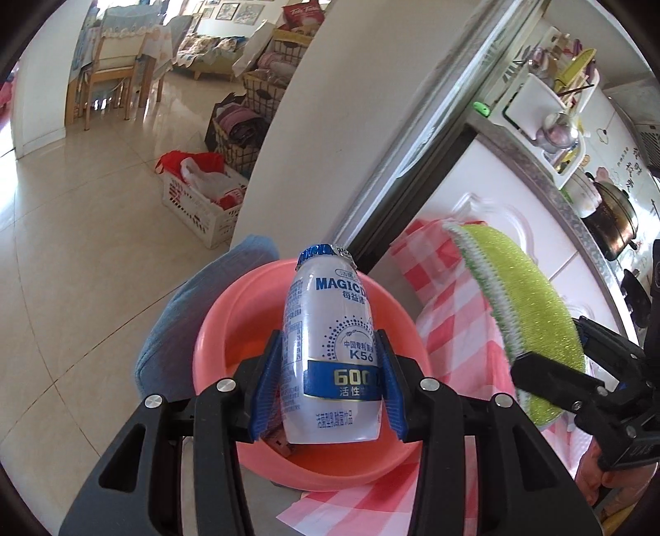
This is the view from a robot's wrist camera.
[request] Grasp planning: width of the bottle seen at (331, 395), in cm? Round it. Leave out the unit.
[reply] 4
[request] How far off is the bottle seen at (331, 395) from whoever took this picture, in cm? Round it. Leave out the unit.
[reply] 8
